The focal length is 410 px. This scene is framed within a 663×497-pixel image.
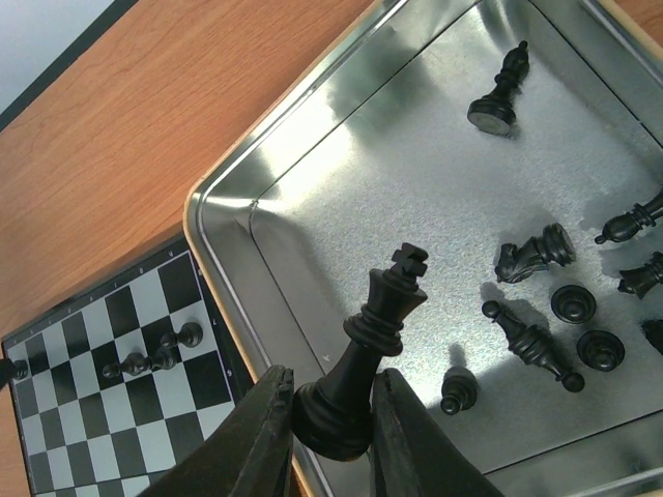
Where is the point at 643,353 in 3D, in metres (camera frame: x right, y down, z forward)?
(0.122, 0.042, 0.156)

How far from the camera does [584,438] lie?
0.542ft

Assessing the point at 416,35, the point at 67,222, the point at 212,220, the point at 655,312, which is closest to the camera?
the point at 655,312

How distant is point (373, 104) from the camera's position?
20.9cm

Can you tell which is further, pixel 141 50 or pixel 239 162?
pixel 141 50

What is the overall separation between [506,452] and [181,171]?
0.830ft

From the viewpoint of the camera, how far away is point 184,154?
27.8 cm

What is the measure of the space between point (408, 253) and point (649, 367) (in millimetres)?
136

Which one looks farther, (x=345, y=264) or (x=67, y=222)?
(x=67, y=222)

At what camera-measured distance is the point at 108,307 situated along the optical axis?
0.966 ft

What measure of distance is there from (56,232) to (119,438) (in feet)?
0.620

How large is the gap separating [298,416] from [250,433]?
2.5cm

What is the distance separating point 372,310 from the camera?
0.273 feet

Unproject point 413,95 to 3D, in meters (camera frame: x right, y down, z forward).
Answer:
(0.041, -0.074, 0.199)

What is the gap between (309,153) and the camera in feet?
0.746

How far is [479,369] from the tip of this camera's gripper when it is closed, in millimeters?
115

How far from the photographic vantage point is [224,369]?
9.52 inches

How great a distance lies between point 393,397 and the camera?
7.3 centimetres

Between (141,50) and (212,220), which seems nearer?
(212,220)

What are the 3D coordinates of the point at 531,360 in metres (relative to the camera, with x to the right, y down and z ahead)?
(0.081, 0.046, 0.163)

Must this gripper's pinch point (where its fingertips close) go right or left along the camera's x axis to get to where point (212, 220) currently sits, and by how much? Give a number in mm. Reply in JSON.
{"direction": "left", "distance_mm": 64}

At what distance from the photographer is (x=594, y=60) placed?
15.7cm

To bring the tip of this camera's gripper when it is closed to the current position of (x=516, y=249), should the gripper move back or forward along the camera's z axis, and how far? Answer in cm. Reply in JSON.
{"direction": "forward", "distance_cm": 7.5}

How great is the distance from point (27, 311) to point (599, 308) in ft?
1.498

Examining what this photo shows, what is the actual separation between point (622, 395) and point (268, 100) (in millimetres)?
228

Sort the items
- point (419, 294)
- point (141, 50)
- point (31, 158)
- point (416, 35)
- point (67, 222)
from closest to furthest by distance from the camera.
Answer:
point (419, 294)
point (416, 35)
point (141, 50)
point (67, 222)
point (31, 158)

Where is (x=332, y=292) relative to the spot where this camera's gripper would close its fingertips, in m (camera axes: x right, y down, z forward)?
(-0.001, -0.007, 0.127)
